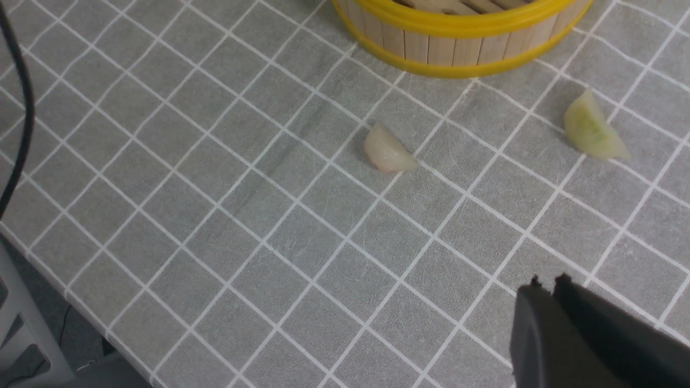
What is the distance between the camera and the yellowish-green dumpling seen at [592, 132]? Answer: about 341 millimeters
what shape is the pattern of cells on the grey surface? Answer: squares in a grid
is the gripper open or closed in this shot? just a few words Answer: can't tell for sure
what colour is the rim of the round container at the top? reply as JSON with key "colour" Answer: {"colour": "yellow"}
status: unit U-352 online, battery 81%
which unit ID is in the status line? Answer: U-352
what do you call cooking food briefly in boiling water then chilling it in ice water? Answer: blanching
